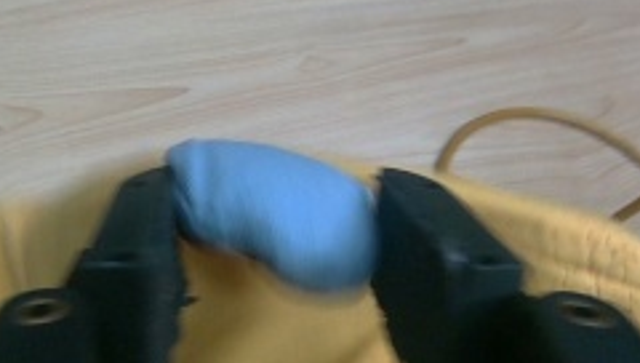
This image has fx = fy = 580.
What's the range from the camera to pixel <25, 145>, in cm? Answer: Maybe 24.0 centimeters.
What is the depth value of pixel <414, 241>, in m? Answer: That's 0.091 meters.
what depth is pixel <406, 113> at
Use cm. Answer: Depth: 32.1 centimeters.
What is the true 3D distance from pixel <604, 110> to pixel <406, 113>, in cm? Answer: 13.0 centimeters
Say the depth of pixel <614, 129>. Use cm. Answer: It's about 36.6 centimeters away.
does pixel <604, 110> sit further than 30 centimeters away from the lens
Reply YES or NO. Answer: YES
